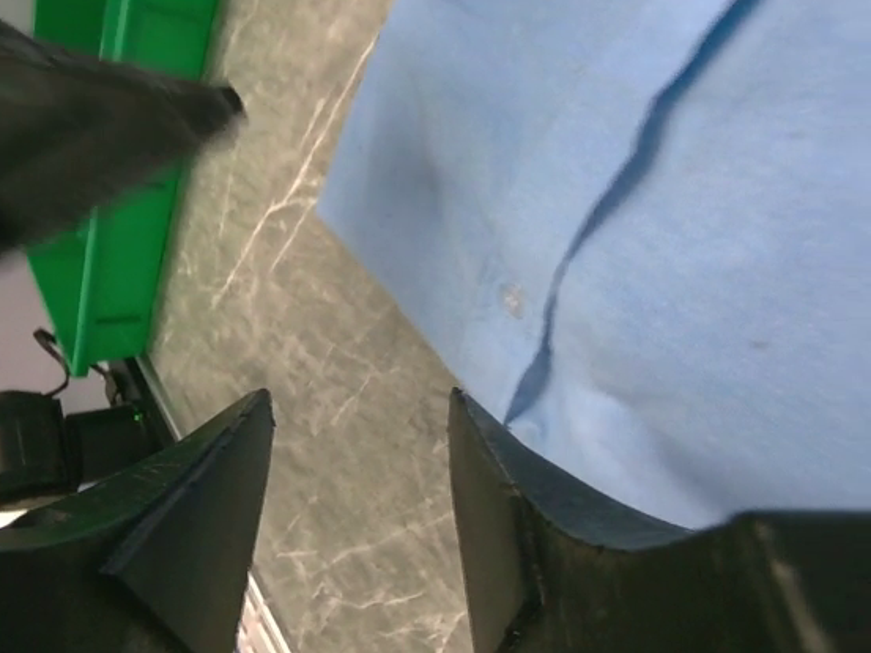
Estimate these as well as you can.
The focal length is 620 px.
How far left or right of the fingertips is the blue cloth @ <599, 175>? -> 0.072 meters right
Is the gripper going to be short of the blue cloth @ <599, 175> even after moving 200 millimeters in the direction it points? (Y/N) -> N
